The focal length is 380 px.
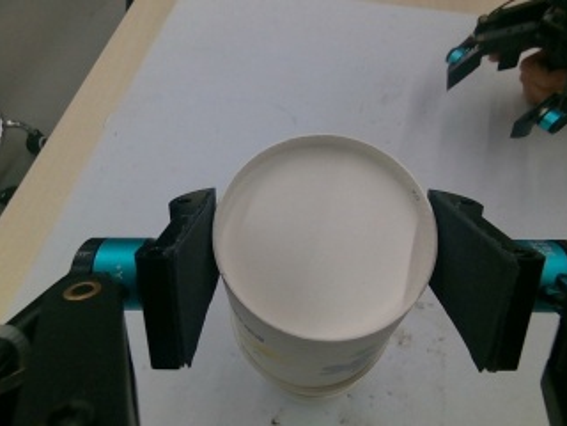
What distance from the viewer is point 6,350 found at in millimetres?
61

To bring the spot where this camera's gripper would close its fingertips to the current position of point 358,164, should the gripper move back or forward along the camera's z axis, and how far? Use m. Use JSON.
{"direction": "back", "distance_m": 0.024}

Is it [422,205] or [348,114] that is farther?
[348,114]

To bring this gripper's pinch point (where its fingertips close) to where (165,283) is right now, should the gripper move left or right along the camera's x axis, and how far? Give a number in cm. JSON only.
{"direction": "left", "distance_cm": 3.3}

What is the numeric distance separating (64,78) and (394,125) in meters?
1.27

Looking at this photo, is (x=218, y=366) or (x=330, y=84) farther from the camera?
(x=330, y=84)

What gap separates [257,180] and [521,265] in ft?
0.18

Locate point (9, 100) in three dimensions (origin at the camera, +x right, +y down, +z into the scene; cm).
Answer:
(-89.2, -36.7, 124.2)

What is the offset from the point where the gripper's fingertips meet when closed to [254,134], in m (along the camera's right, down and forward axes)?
(-0.042, -0.090, 0.295)

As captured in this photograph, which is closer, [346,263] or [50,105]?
[346,263]

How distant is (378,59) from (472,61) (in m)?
0.12

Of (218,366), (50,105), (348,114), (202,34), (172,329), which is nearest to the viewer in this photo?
(172,329)

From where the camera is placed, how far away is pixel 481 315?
7.5cm

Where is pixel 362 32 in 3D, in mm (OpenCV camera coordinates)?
(96, -219, 464)

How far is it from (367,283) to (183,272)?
0.122 feet

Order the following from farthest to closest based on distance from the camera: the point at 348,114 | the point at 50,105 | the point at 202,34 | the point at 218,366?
the point at 50,105
the point at 202,34
the point at 348,114
the point at 218,366

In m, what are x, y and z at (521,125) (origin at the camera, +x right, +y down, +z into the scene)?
(0.193, -0.071, 0.308)

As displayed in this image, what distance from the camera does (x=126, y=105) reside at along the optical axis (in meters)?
0.43

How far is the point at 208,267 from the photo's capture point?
0.09 meters

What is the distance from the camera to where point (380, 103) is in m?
0.41

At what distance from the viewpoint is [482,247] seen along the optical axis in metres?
0.07

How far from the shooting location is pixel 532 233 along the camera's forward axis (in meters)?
0.34

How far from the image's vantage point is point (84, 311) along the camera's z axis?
0.199 ft

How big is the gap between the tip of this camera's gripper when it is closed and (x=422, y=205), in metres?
0.04

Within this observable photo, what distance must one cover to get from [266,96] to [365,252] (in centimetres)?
37.3

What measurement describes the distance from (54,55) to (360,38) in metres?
1.29

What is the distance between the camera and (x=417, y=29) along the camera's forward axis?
0.47 m
